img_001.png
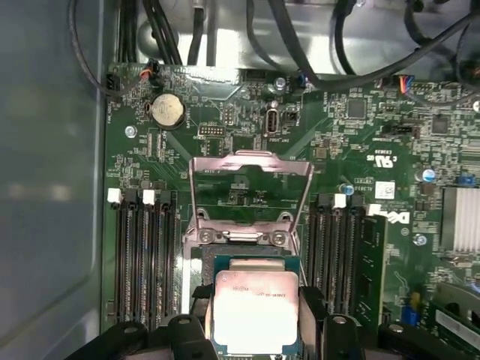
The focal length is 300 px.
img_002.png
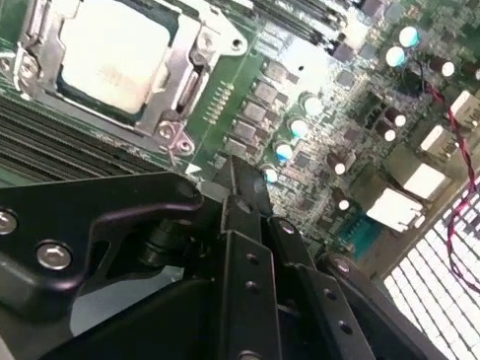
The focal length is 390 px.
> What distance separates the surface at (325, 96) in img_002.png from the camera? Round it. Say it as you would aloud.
Twenty centimetres
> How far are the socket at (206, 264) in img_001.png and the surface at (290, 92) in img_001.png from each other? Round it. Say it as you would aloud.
Twelve centimetres
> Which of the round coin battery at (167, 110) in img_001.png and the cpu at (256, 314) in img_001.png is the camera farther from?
The round coin battery
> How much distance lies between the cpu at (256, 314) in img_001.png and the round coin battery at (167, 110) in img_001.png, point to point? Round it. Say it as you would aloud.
Thirteen centimetres
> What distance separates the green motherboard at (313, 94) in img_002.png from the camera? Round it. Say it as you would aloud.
Twenty centimetres
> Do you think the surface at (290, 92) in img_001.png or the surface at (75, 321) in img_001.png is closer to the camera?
The surface at (75, 321) in img_001.png
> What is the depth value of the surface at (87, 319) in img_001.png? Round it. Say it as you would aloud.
Eighteen centimetres
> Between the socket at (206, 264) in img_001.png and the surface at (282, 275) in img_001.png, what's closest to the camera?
The surface at (282, 275) in img_001.png
